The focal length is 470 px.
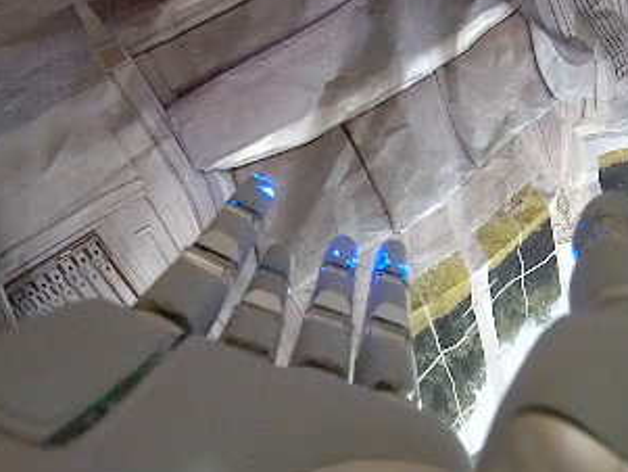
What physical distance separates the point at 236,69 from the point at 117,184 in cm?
16.5

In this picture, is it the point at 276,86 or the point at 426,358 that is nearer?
the point at 276,86

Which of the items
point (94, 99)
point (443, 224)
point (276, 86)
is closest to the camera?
point (94, 99)

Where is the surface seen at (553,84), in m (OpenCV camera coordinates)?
(0.377, -0.218, 0.703)

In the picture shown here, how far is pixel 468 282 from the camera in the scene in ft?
2.06

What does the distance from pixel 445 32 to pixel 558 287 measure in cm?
42.5

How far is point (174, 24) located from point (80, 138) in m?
0.14

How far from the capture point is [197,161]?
522mm

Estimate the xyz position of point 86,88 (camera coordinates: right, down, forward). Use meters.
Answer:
(-0.214, -0.129, 0.480)

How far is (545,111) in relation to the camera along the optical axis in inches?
28.22

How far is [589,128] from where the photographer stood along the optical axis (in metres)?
0.74

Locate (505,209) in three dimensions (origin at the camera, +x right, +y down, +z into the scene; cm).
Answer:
(28.6, -3.5, 66.5)

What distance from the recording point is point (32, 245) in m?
0.47

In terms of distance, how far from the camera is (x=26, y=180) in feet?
1.54

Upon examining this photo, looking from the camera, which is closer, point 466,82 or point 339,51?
point 339,51

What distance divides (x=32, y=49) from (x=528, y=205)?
2.076ft

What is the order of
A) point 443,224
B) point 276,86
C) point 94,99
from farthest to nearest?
point 443,224 > point 276,86 > point 94,99

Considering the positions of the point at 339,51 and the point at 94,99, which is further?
the point at 339,51

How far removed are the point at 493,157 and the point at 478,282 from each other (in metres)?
0.18

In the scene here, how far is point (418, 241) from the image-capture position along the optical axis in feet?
1.98

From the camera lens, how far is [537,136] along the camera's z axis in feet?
2.35

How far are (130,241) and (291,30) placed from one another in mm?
275

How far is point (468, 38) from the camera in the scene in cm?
64.8
